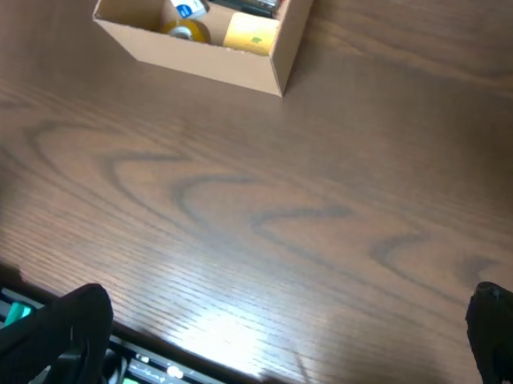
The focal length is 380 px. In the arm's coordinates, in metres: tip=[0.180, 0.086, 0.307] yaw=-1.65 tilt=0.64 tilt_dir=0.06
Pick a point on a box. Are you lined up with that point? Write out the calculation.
Box: at (134, 9)
Where the gripper would land if lowered vertically: (313, 265)
Gap right in the picture ≈ -0.201 m
Gap up in the picture ≈ 0.283 m
Picture right, in the arm's axes = (cos(yaw), sin(yaw)) = (cos(-1.65), sin(-1.65)) = (-0.079, -0.997)
Picture up, in the arm's axes = (-sin(yaw), cos(yaw)) = (0.997, -0.079)
Move = gap right * picture right + gap up * picture up = -0.201 * (-0.079, -0.997) + 0.283 * (0.997, -0.079) = (0.298, 0.178) m
Target = tip + move = (0.180, 0.086) + (0.298, 0.178) = (0.478, 0.264) m
Length of the move = sqrt(0.298^2 + 0.178^2) = 0.347 m
Lined up (within 0.02 m)? 0.347 >= 0.02, so no
